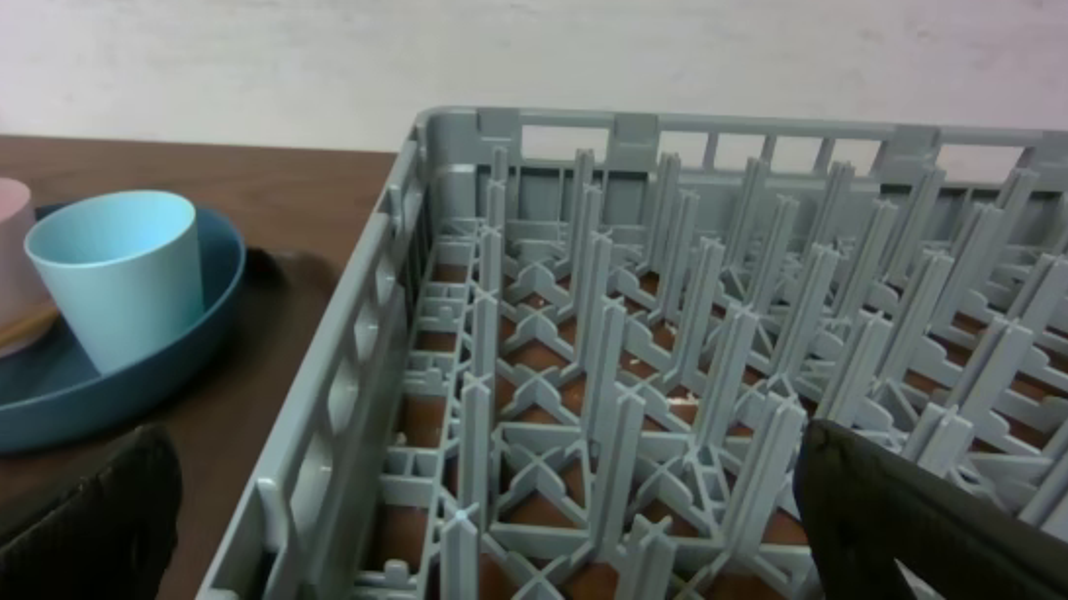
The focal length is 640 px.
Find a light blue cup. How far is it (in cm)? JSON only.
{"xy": [116, 315], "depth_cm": 29.6}
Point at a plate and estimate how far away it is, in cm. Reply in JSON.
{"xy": [77, 401], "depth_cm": 28.1}
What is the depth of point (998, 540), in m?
0.06
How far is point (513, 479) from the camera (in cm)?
27.1
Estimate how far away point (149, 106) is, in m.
0.62
